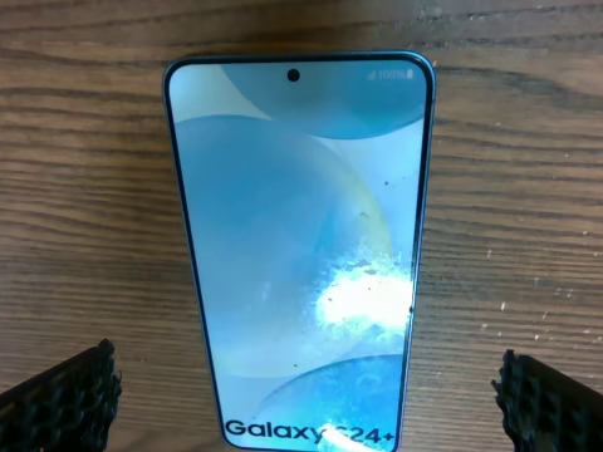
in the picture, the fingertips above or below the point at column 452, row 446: above
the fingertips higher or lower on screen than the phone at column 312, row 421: higher
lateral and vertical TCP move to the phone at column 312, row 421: right by 0.00 metres, then down by 0.07 metres
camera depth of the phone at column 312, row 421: 0.16 metres
